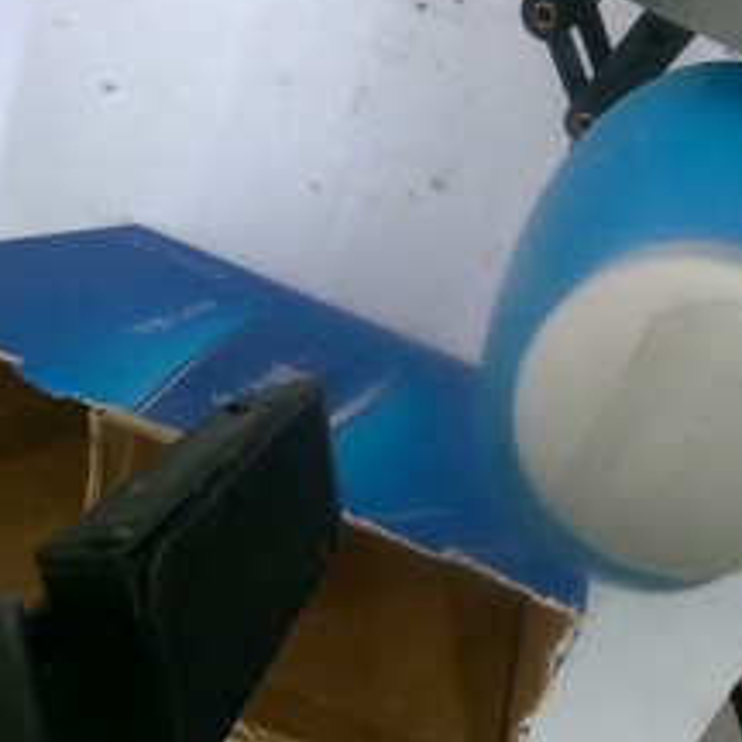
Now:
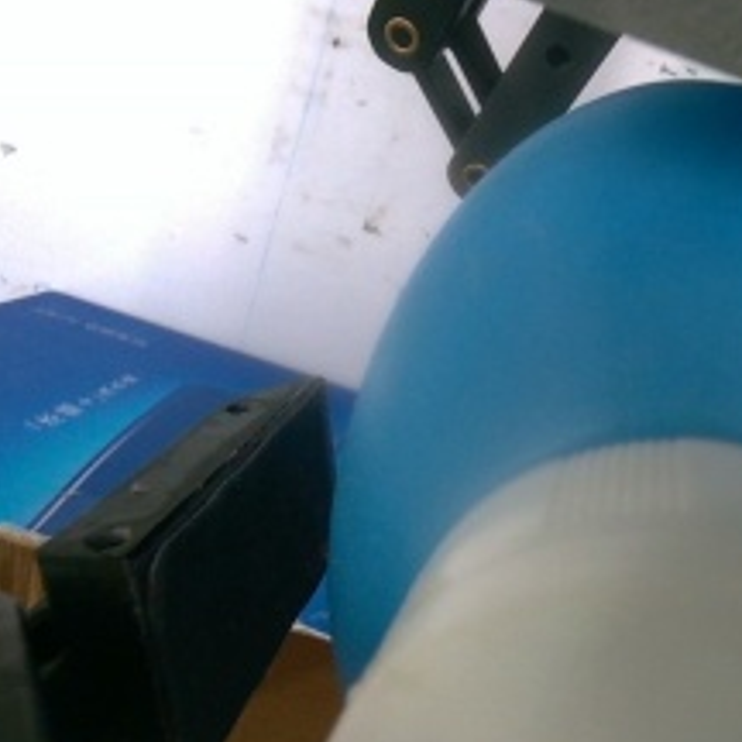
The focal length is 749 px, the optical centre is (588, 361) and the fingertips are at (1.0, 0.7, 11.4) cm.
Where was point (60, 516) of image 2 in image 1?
[159, 407]
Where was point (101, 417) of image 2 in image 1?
[187, 331]
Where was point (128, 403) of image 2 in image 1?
[210, 323]
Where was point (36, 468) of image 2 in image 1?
[135, 367]
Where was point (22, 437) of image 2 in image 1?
[121, 341]
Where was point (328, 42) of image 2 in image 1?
[413, 6]
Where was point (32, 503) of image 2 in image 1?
[134, 394]
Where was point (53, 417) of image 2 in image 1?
[146, 327]
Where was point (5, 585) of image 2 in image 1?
[104, 460]
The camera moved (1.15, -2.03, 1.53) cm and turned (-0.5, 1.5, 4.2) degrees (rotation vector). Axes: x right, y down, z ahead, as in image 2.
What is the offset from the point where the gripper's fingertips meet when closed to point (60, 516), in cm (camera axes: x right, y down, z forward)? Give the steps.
Match in image 1: (159, 407)
Lens distortion: small
With the camera's turn undone = (159, 407) rotated by (0.5, -1.5, -4.2) degrees = (137, 434)
Disparity in y = 434 - 516 = -82 px
Pixels from centre = 434 - 361 = 73 px
Depth = (focal length · move down - pixels from centre · move ahead) / disparity = (749 · (-2.03) - 73 · 1.53) / (-82) = (-1520.47 - 111.69) / (-82) = -1632.16 / (-82) = 19.9 cm
Right of the camera ≈ -14.2 cm
Down from the camera ≈ 4.2 cm
From the fingertips = (right, down, depth) - fingertips = (-14.2, 4.2, 19.9) - (1.0, 0.7, 11.4) = (-15.2, 3.5, 8.5) cm
If I closed now, would that point be between the fingertips? no
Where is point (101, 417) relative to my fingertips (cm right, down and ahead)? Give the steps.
Match in image 1: (187, 331)
Lens distortion: small
With the camera's turn undone = (187, 331) rotated by (0.5, -1.5, -4.2) degrees = (160, 355)
Disparity in y = 355 - 417 = -62 px
Pixels from centre = 355 - 361 = -6 px
Depth = (focal length · move down - pixels from centre · move ahead) / disparity = (749 · (-2.03) - (-6) · 1.53) / (-62) = (-1520.47 - (-9.18)) / (-62) = -1511.29 / (-62) = 24.4 cm
Right of the camera = (x - centre x) · depth / focal length = (101 - 588) · 24.4 / 749 = -15.9 cm
Down from the camera = (y - centre y) · depth / focal length = (417 - 361) · 24.4 / 749 = 1.8 cm
From the fingertips = (right, down, depth) - fingertips = (-15.9, 1.8, 24.4) - (1.0, 0.7, 11.4) = (-16.9, 1.1, 13.0) cm
If I closed now, would that point be between the fingertips? no
